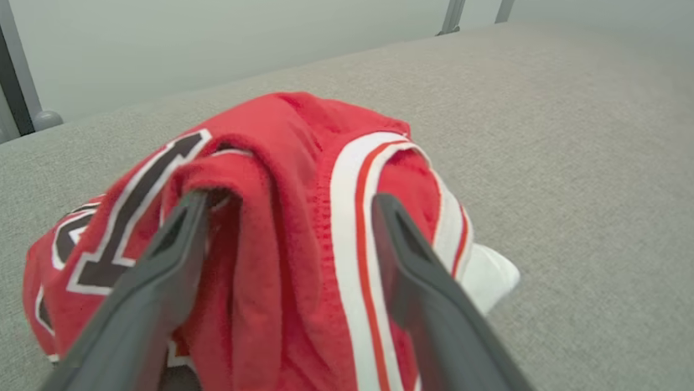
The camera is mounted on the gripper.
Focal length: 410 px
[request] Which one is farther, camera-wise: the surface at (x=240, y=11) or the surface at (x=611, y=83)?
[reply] The surface at (x=240, y=11) lies farther out.
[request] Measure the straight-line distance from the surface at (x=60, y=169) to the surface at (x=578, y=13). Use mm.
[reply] Roughly 1129mm in a straight line.
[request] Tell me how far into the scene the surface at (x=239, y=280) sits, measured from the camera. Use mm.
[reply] Roughly 105mm.
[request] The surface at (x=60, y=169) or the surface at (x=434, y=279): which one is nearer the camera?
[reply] The closer one is the surface at (x=434, y=279).
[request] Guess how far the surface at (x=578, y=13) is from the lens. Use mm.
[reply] It's roughly 1010mm from the lens.
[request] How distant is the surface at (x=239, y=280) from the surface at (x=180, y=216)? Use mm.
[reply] Around 26mm.
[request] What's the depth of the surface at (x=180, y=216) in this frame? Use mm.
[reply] I'd say 88mm.
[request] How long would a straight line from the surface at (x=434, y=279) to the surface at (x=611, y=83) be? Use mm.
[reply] Best guess: 587mm.
